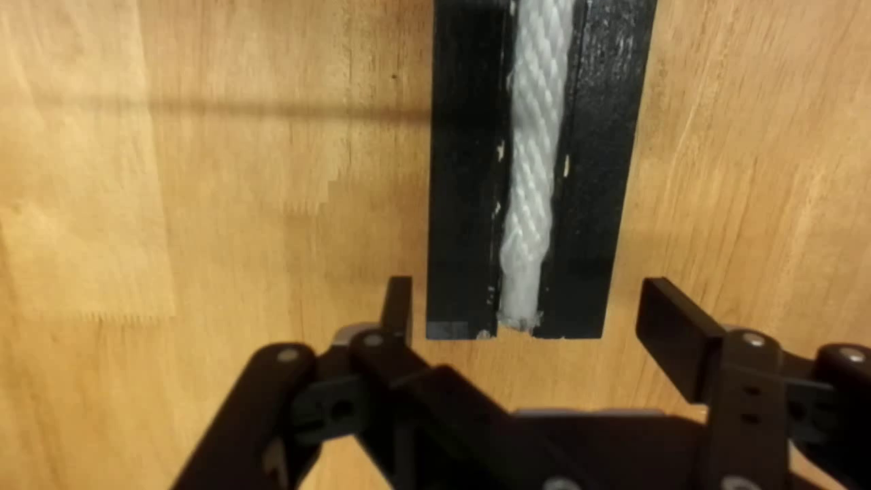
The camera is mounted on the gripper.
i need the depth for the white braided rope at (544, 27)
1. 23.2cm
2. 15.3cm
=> 2.
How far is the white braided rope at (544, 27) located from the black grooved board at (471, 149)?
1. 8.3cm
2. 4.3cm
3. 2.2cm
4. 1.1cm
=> 2.
